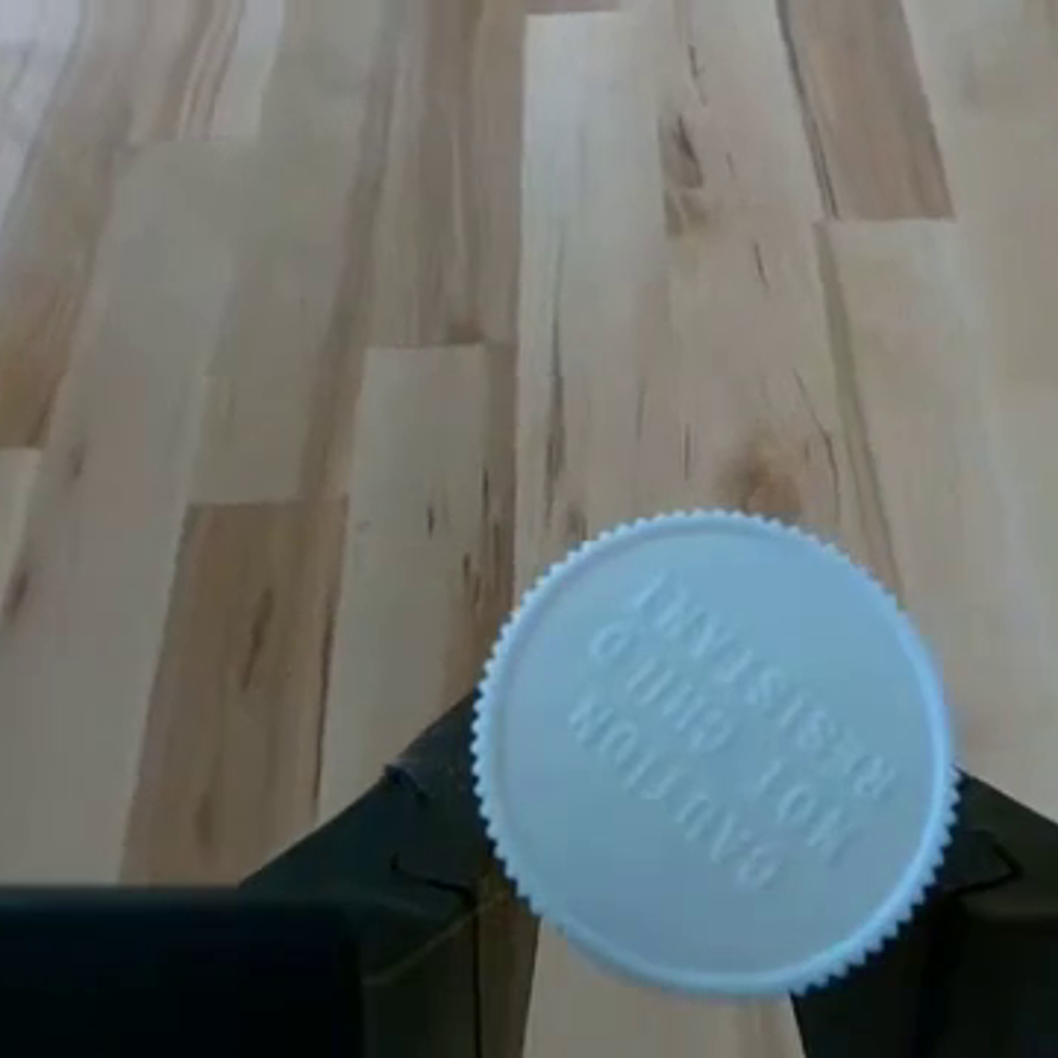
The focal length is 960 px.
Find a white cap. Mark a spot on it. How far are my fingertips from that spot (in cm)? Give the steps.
Where the fingertips would meet: pixel (662, 704), depth ≈ 11.0 cm
White cap: pixel (721, 780), depth ≈ 6.0 cm
Forward = object depth - fingertip depth = 6.0 - 11.0 = -5.0 cm
Right of the fingertips ≈ -0.1 cm
Down from the fingertips ≈ -0.4 cm
Total distance = sqrt(forward^2 + right^2 + down^2) = sqrt((-5.0)^2 + (-0.1)^2 + (-0.4)^2) = 5.0 cm
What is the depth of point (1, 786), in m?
0.223
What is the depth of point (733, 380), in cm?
26.4
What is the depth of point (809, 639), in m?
0.062
